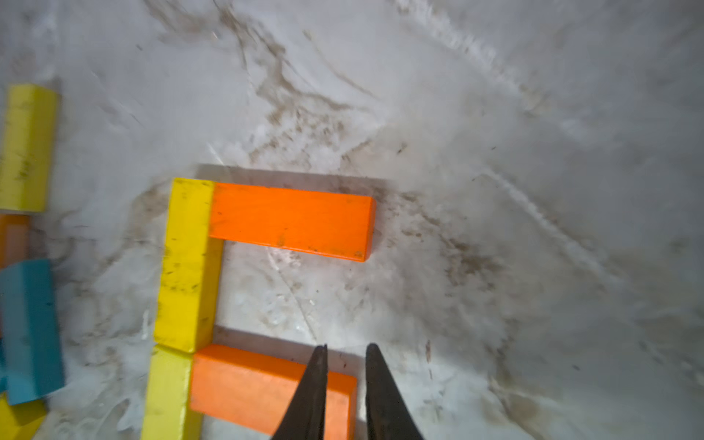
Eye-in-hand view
Operator: Fingertips: closer than 70 mm to the yellow plank at 172,422?
Robot: No
Operator: Work out where to send the fingers, relative to themselves, to reach the top orange bar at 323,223.
Robot: That's 12 mm to the left, 33 mm up and 43 mm forward.
Operator: how far the yellow block at 184,324 from gripper fingers
Robot: The gap is 99 mm.
